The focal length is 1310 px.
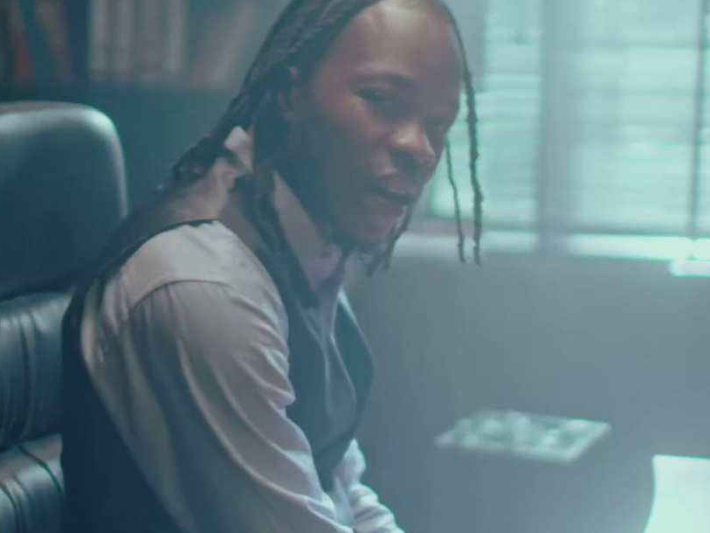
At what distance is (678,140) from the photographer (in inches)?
116

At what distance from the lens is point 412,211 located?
1423mm

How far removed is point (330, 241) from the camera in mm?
1411

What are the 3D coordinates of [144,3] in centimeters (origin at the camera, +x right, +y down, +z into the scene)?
(-50, -62, 307)

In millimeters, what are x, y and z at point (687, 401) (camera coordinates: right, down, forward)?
(725, 294, 2942)

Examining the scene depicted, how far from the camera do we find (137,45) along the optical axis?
3.08 metres

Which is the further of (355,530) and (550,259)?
(550,259)

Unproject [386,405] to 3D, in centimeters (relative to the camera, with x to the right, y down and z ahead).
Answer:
(7, 32, 308)

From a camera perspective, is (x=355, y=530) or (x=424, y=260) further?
(x=424, y=260)

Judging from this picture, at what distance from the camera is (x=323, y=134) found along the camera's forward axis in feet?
4.40

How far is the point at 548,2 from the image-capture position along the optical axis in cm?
296

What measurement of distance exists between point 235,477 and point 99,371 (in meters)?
0.16

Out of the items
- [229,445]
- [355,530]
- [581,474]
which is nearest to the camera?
[229,445]

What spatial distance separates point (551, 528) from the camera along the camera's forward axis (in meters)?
2.69

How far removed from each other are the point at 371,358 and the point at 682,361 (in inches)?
59.2

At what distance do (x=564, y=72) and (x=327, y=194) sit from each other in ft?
5.63

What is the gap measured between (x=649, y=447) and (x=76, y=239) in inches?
70.0

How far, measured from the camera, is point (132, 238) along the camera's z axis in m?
1.27

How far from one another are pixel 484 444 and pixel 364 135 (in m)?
1.53

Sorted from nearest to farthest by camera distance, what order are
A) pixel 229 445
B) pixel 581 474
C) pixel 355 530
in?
pixel 229 445, pixel 355 530, pixel 581 474

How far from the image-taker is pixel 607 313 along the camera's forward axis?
2.95 meters

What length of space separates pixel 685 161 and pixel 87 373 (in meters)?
2.00
